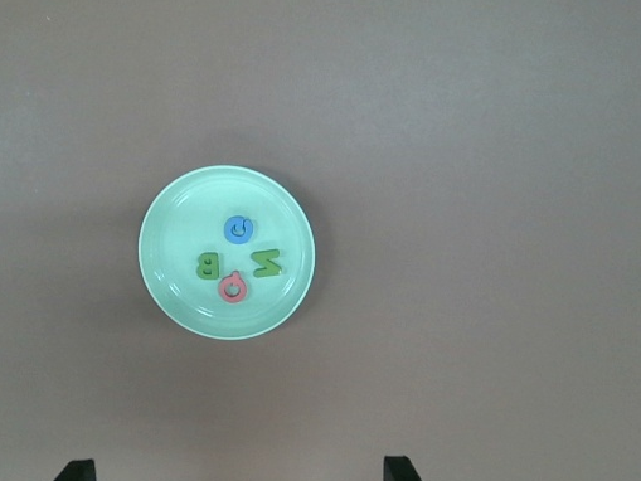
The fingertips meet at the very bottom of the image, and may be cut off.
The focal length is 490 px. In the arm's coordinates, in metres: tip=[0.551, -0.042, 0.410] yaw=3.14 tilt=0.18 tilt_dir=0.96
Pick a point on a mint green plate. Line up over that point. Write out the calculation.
Mint green plate: at (192, 254)
Where the gripper would land: (296, 247)
Offset right in the image: about -0.122 m
Offset up in the image: about -0.010 m
Image right, in the arm's axes = (cos(yaw), sin(yaw)) = (cos(3.14), sin(3.14)) = (-1.000, 0.002)
Image up, in the arm's axes = (-sin(yaw), cos(yaw)) = (-0.002, -1.000)
Move = offset right * image right + offset up * image up = -0.122 * (-1.000, 0.002) + (-0.010) * (-0.002, -1.000) = (0.122, 0.010) m
New position = tip + move = (0.551, -0.042) + (0.122, 0.010) = (0.673, -0.032) m
Length of the move = sqrt(0.122^2 + 0.010^2) = 0.122 m
Already lined up (within 0.02 m)? 0.122 >= 0.02, so no
